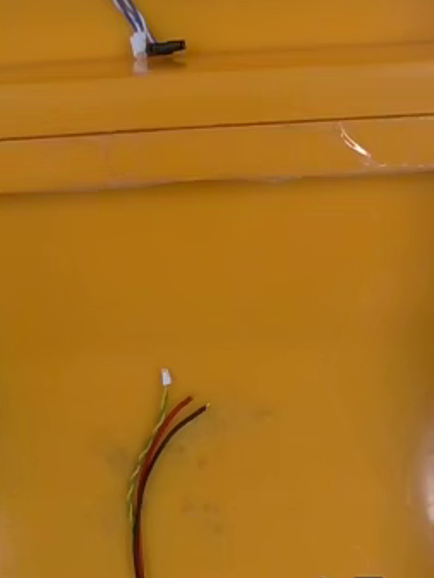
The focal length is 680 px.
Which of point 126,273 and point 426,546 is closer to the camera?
point 126,273

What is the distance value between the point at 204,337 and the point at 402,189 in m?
0.10

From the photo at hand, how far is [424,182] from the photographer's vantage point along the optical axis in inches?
10.57

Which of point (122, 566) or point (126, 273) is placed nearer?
point (126, 273)

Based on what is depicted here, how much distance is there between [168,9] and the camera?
241 mm

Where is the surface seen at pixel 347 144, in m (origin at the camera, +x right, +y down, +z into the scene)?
(0.037, -0.042, 0.197)

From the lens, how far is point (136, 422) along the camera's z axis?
0.29 metres

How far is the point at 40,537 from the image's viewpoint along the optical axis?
0.31 m

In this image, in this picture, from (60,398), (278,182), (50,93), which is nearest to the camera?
(50,93)

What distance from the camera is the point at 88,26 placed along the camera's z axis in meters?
0.24

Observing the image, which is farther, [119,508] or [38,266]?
[119,508]

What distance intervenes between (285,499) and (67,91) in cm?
20.9

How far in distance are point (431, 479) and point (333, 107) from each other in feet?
0.63

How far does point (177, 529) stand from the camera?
31.5cm

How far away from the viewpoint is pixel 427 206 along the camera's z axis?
0.27 meters

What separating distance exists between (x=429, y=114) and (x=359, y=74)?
0.077 feet

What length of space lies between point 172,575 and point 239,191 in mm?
186

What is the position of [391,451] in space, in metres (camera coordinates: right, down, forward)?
(0.077, 0.072, 0.308)

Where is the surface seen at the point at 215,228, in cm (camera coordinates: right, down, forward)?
(-0.1, -2.4, 26.9)

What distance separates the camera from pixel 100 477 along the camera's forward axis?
30.3 centimetres

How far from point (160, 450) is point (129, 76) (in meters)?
0.17

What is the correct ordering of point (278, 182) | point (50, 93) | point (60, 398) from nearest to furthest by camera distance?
1. point (50, 93)
2. point (278, 182)
3. point (60, 398)

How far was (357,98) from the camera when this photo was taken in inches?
7.60
